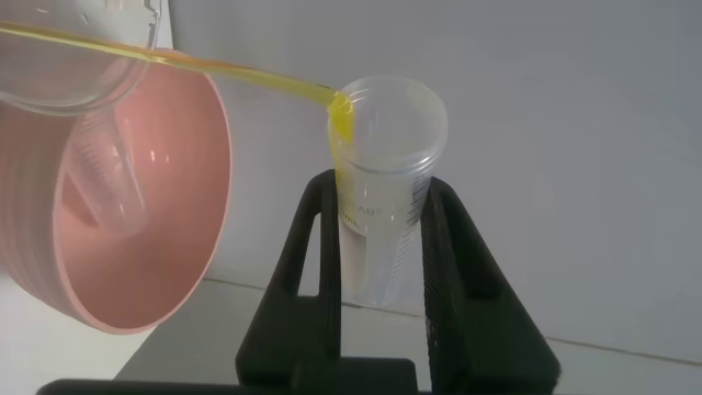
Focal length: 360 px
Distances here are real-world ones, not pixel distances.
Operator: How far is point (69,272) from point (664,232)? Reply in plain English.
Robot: About 45.0 cm apart.
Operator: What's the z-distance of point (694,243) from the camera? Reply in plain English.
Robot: I'd estimate 31.3 cm.
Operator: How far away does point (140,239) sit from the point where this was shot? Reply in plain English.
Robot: Roughly 23.6 cm.
